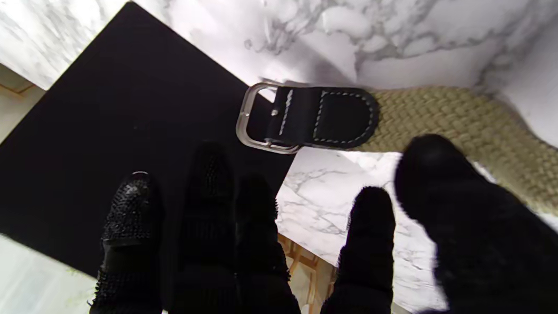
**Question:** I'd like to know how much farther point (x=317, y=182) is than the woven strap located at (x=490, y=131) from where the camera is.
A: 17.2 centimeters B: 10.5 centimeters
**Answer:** A

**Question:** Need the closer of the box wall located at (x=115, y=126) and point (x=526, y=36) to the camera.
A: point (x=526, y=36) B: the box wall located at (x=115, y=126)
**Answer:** A

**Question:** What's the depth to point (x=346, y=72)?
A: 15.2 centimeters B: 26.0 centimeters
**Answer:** A

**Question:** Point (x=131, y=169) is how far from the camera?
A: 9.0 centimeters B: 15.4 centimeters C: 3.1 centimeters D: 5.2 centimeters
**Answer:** B

